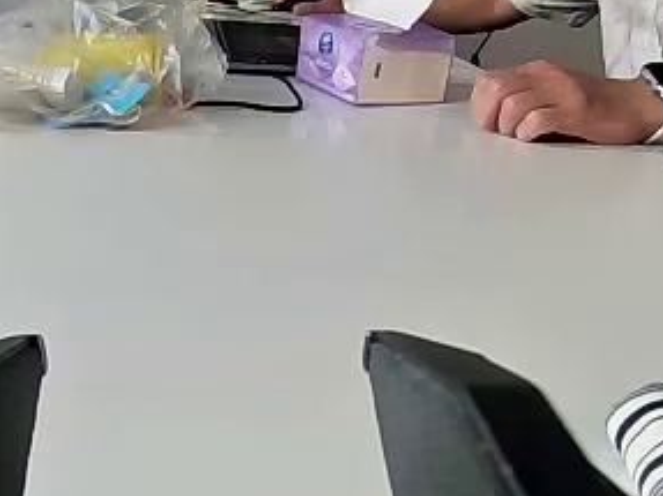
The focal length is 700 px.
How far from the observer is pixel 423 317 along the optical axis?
1.006ft

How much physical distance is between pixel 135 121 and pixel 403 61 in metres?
0.270

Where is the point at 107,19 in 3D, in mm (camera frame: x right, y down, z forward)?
(-177, -180, 549)

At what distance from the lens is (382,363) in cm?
9.8

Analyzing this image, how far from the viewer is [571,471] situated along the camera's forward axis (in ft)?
0.215

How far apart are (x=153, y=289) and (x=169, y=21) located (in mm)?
357

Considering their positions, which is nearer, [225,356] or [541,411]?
[541,411]

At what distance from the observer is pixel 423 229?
39.9 cm

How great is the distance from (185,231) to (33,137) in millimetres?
183

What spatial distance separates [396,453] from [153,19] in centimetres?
55.1

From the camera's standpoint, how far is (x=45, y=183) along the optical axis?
388mm

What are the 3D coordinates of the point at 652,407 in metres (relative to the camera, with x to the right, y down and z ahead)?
(0.108, 0.055, 0.258)

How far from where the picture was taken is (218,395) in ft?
0.751

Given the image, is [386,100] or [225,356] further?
[386,100]

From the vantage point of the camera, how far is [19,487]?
3.42 inches

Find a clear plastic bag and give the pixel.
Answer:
(47, 3)

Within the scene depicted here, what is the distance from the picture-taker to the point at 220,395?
22.9 centimetres
